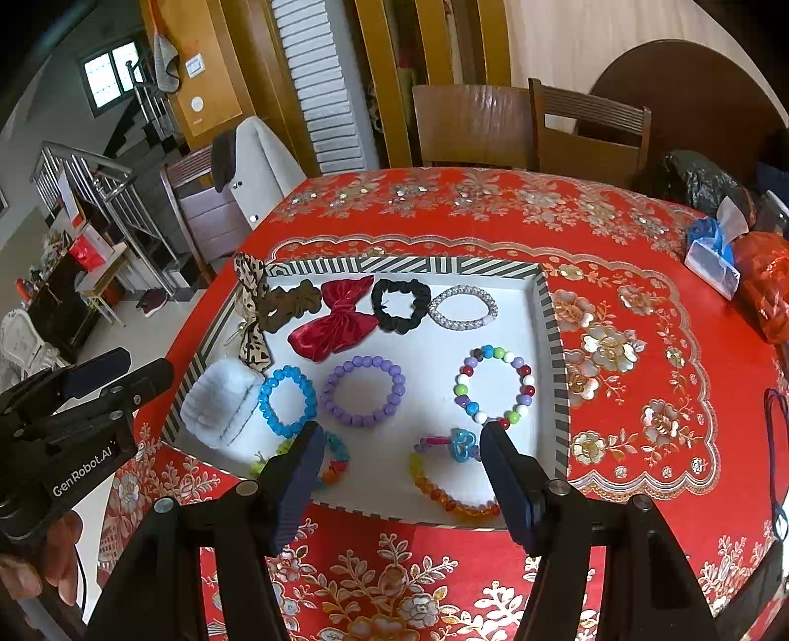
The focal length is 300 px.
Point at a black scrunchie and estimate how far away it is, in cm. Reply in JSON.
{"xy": [390, 323], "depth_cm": 27.7}
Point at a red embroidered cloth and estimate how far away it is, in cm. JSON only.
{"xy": [379, 575], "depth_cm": 16.5}
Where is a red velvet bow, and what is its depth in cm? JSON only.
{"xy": [340, 330], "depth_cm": 26.3}
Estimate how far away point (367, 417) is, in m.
0.231
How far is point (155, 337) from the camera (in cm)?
156.1
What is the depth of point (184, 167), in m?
0.644
